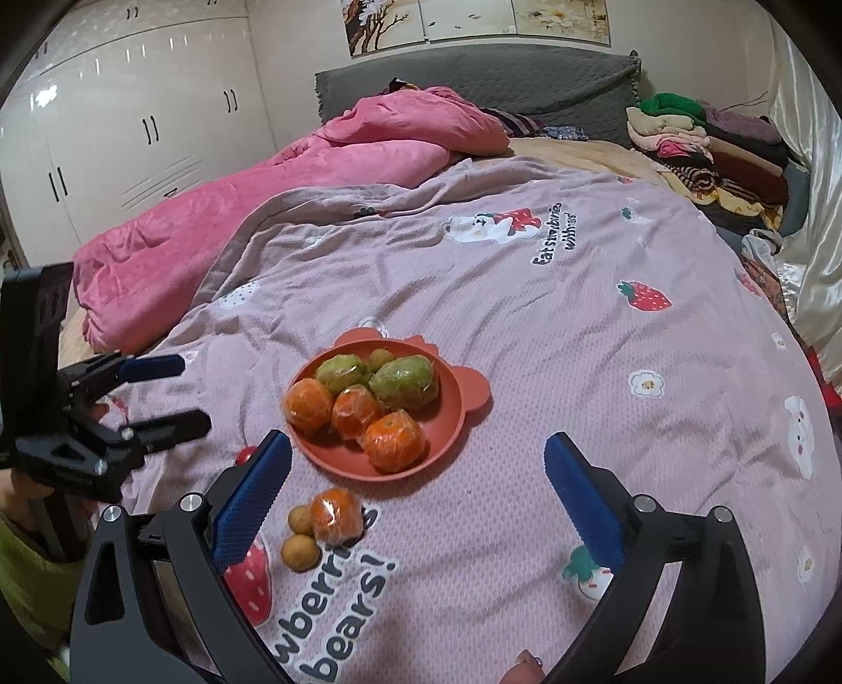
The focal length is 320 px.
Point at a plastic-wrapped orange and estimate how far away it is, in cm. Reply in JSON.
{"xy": [393, 442], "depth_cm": 20.7}
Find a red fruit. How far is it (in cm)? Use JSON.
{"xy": [644, 298], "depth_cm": 30.4}
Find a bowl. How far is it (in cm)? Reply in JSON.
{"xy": [463, 388], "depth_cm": 24.6}
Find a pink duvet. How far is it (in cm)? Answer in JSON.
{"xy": [150, 252], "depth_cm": 39.7}
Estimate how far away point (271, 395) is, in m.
0.280
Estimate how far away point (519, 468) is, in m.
0.197
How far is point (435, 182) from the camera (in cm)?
55.7
